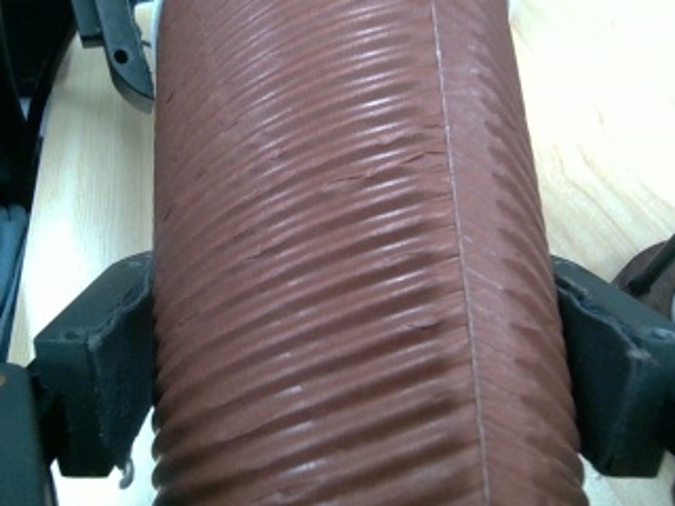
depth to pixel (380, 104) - 64 mm.
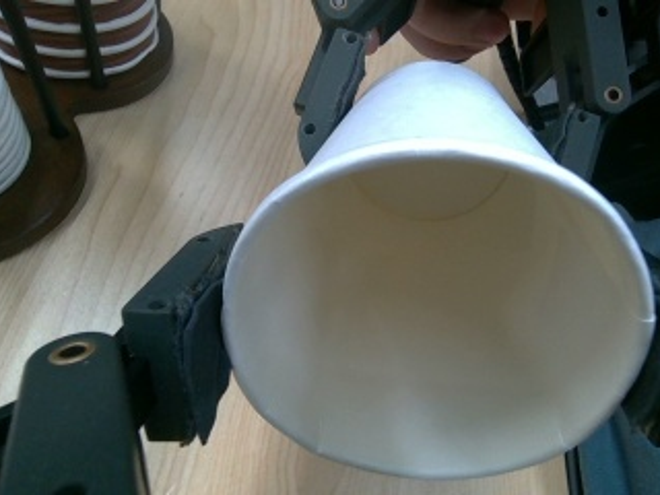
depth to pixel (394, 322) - 100 mm.
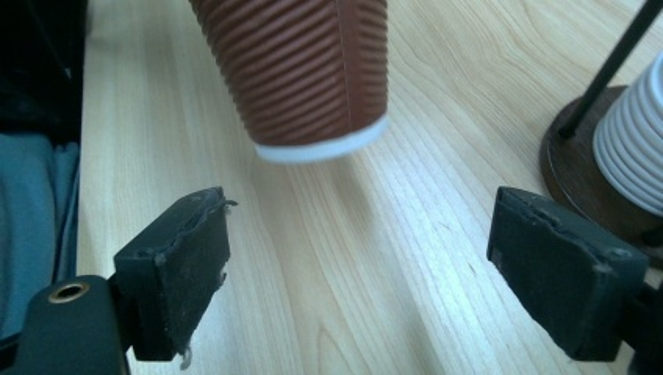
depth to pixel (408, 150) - 208 mm.
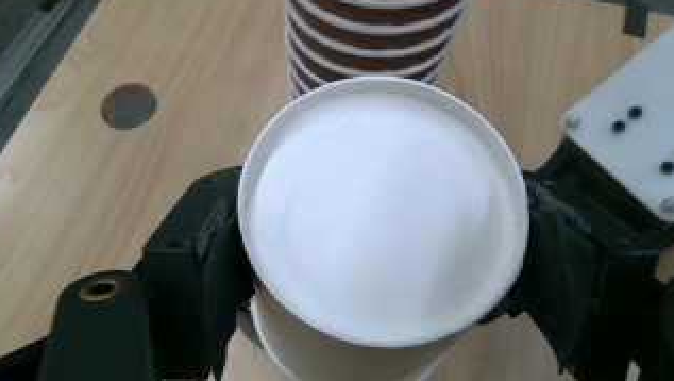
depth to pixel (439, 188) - 93 mm.
